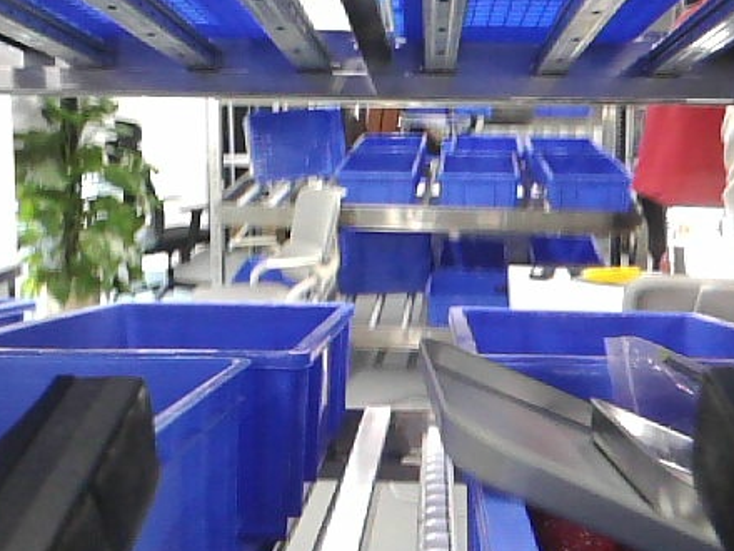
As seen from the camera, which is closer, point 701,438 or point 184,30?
point 701,438

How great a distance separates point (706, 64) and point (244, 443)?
0.715 meters

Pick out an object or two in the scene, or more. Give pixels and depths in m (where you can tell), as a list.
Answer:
- clear bag (659, 384)
- roller track (434, 528): 0.755 m
- blue bin (201, 468): 0.631 m

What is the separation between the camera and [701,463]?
0.396 ft

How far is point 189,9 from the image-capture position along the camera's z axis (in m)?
0.885

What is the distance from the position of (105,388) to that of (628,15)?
35.71 inches

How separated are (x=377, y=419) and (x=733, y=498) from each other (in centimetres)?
95.4

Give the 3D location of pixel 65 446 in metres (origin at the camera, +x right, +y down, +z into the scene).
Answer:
(-0.036, 0.020, 0.105)

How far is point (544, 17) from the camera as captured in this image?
0.916 metres

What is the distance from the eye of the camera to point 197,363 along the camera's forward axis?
30.97 inches

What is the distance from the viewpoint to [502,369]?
2.468 feet

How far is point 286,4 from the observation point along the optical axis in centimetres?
78.4

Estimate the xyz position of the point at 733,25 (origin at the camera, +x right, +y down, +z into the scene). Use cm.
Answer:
(36.2, -24.7, 78.9)

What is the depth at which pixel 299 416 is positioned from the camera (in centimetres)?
80.2

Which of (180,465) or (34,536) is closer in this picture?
(34,536)

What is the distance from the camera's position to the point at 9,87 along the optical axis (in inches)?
45.84

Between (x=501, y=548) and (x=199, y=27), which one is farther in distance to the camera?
(x=199, y=27)
